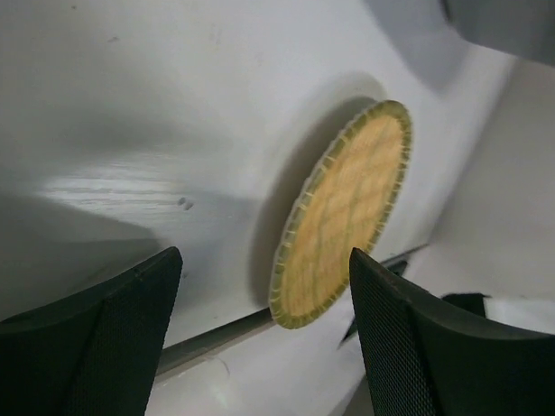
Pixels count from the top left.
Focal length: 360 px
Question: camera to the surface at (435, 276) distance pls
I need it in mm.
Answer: 789

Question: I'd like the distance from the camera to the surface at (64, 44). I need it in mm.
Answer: 88

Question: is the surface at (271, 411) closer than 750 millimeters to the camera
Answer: yep

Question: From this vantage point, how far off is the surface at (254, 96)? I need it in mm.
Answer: 150

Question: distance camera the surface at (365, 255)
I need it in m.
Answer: 0.131

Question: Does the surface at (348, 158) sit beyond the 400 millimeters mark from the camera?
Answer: nope

